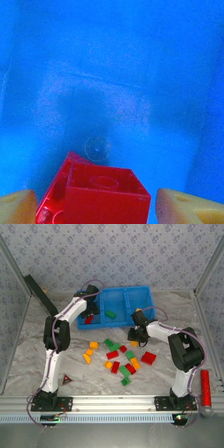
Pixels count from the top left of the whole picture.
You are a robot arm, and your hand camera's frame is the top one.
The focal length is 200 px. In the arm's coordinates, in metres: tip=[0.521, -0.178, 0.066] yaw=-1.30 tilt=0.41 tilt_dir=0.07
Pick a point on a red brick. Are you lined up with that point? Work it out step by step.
Red brick: at (103, 209)
Where the gripper would land: (95, 200)
Error right in the image ≈ 0.001 m
Error up in the image ≈ 0.005 m (as if seen from straight overhead; perspective puts the point's pixel below the landing spot)
Image right, in the arm's axes = (cos(yaw), sin(yaw)) = (cos(-1.30), sin(-1.30)) = (0.267, -0.964)
Image up, in the arm's axes = (-sin(yaw), cos(yaw)) = (0.964, 0.267)
Move = error right × image right + error up × image up = 0.001 × (0.267, -0.964) + 0.005 × (0.964, 0.267) = (0.005, 0.000) m
Target = tip + move = (0.521, -0.178) + (0.005, 0.000) = (0.526, -0.178) m
Distance to move = √(0.005² + 0.000²) = 0.005 m
Lined up (within 0.02 m)? 0.005 < 0.02, so yes
